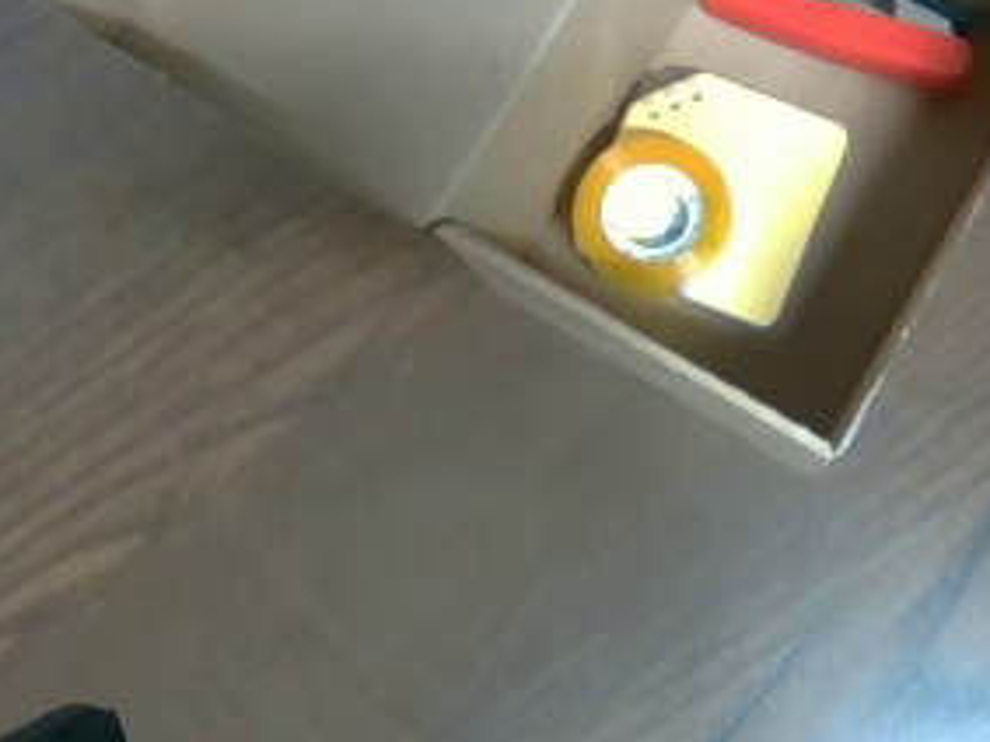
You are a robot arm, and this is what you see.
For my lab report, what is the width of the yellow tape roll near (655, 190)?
Around 54 mm across.
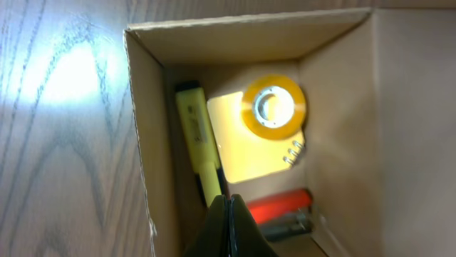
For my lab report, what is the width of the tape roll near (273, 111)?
Around 55 mm across.
